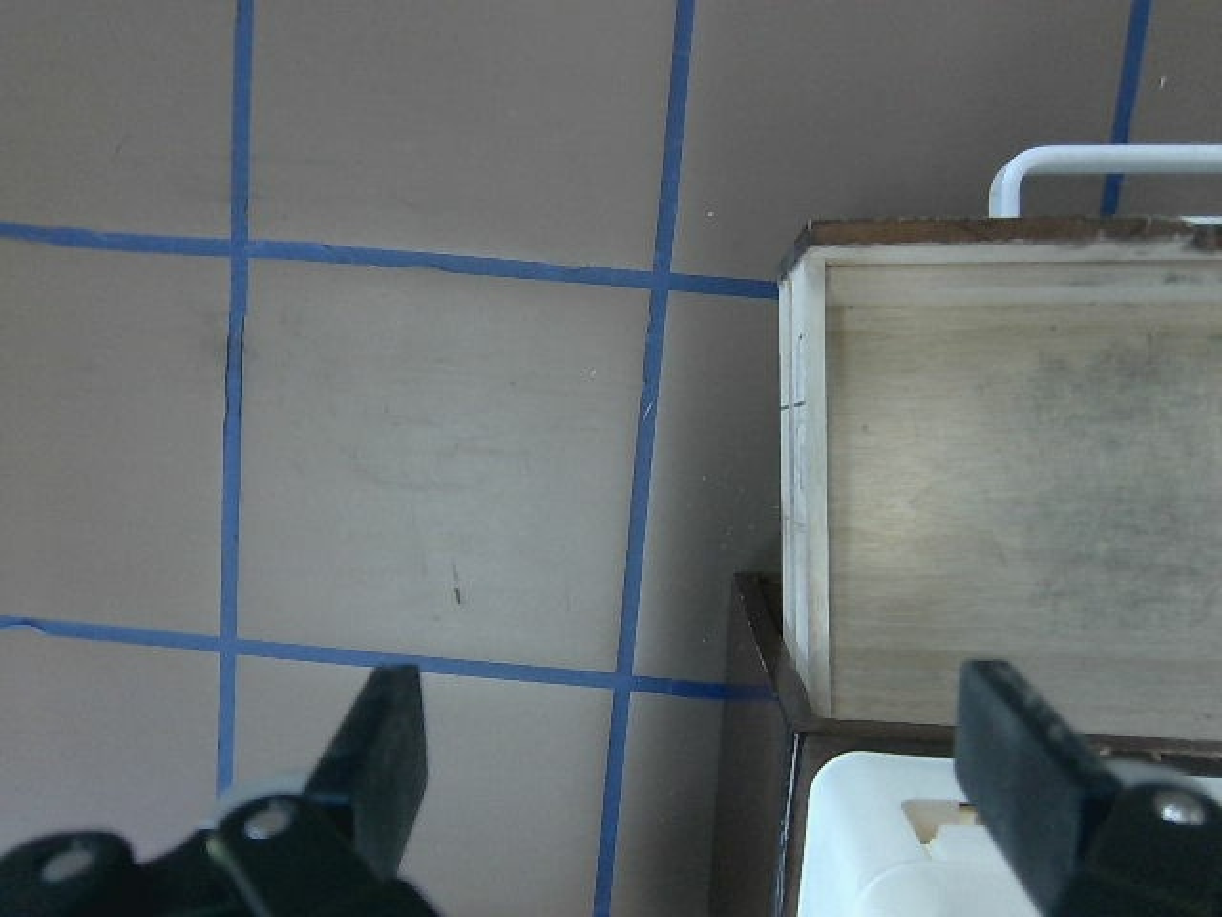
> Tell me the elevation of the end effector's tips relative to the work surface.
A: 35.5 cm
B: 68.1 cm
A
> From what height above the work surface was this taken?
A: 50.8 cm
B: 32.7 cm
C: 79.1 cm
A
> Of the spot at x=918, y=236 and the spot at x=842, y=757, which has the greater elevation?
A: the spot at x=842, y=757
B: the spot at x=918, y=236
A
